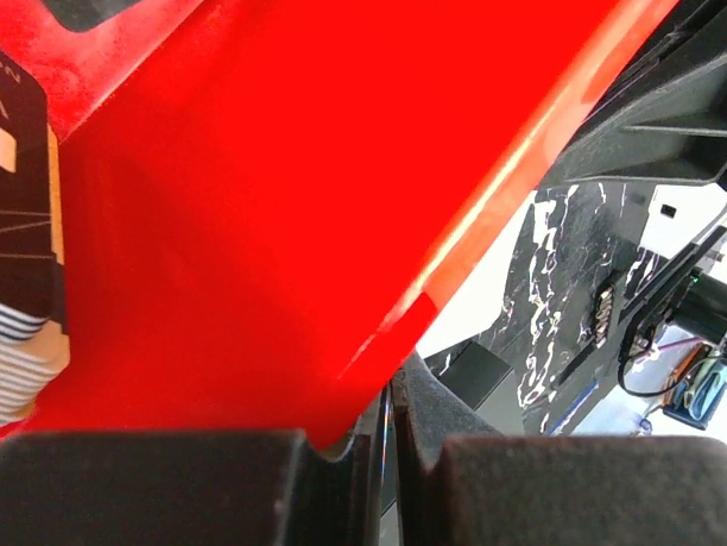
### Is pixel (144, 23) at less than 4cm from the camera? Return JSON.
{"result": false}

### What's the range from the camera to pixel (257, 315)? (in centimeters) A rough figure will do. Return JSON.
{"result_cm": 8}

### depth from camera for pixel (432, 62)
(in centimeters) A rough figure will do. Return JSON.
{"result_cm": 8}

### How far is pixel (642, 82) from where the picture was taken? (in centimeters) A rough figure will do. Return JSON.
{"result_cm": 17}

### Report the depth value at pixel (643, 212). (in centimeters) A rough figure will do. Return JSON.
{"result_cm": 34}

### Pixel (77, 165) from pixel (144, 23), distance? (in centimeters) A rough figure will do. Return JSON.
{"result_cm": 3}

